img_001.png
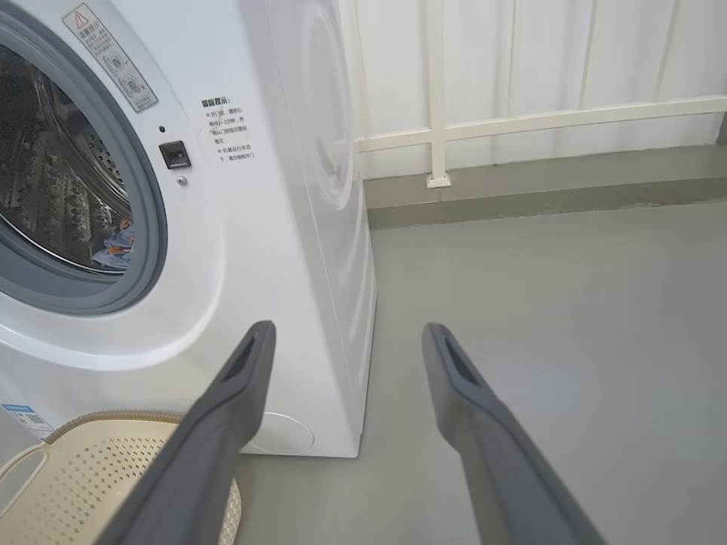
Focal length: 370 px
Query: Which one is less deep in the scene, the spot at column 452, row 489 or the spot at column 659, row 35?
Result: The spot at column 452, row 489
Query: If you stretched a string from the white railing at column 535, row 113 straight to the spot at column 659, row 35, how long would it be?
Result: Approximately 33.1 cm
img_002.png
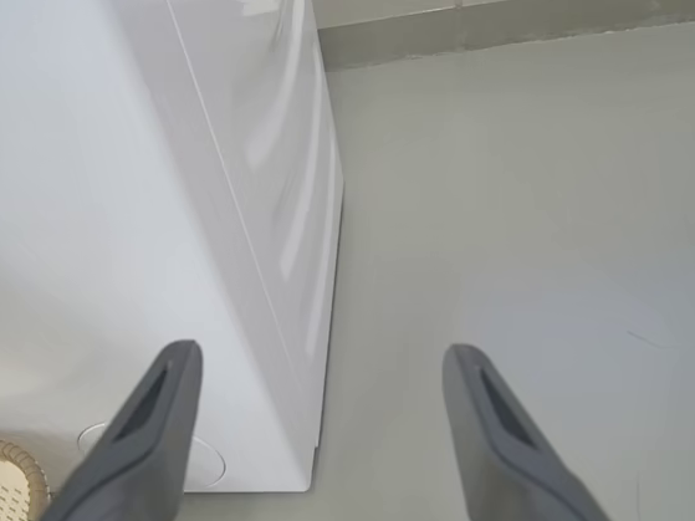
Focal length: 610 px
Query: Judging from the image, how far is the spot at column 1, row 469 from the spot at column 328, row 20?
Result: Approximately 77.1 cm
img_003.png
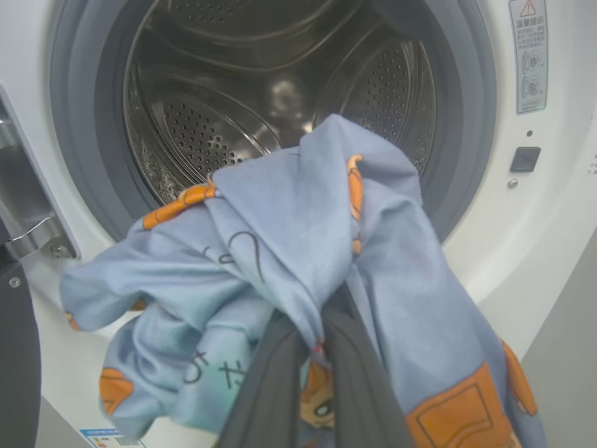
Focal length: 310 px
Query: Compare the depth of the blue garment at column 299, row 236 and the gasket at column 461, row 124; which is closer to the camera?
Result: The blue garment
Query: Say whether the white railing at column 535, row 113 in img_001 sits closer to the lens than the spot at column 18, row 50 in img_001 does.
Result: No
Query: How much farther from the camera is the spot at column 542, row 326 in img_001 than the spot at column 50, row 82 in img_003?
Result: 50.3 cm
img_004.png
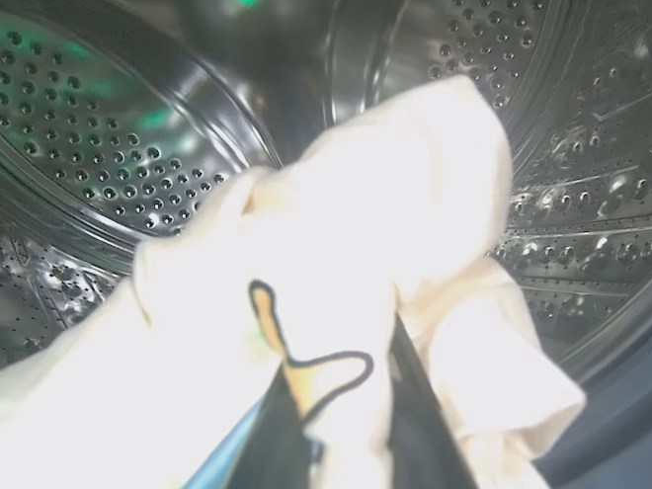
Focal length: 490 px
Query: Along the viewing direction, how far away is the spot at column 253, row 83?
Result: Approximately 38.3 cm
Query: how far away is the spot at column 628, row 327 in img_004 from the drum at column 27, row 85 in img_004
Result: Approximately 42.6 cm
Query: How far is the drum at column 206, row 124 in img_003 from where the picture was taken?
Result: Approximately 59.2 cm
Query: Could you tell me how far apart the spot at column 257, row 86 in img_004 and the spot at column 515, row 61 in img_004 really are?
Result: Approximately 21.4 cm
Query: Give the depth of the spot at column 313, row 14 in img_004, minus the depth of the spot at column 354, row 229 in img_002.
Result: -34.1 cm
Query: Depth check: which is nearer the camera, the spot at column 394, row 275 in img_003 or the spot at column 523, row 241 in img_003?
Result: The spot at column 394, row 275 in img_003
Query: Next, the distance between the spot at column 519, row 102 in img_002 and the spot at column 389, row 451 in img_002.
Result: Approximately 52.8 cm
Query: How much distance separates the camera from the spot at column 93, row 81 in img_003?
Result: Approximately 20.4 cm
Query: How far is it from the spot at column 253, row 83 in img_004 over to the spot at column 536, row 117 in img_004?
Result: Approximately 24.0 cm
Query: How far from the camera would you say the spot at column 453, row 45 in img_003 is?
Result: Approximately 20.2 cm
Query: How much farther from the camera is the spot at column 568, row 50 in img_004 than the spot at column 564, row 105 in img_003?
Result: 15.1 cm
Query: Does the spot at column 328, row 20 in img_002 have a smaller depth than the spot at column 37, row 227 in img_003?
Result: No
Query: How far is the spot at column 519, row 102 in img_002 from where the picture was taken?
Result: Approximately 82.7 cm
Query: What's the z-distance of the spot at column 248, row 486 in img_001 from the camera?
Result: Approximately 52.9 cm
